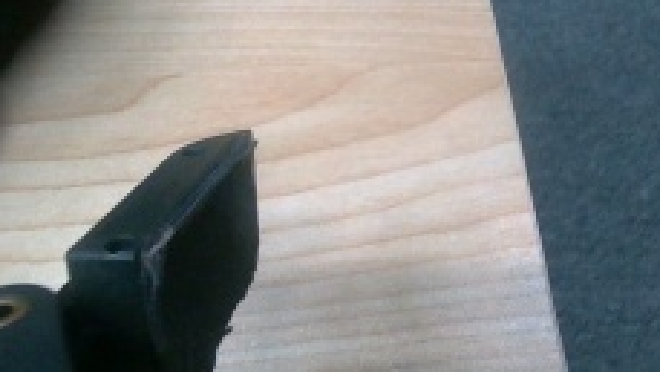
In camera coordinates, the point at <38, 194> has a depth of 15.5 cm.
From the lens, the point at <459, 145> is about 15.1 cm away.
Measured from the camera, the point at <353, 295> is 13.0 cm away.
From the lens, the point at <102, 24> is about 19.4 cm away.
